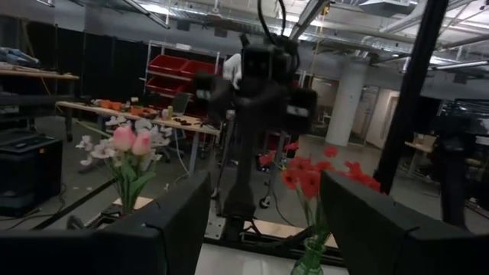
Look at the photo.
Relative to my fingers, the pink tulip bud at <124, 137> is on my left.
Along the tool axis, the pink tulip bud at <124, 137> sits beyond the tool tip by 32 cm.
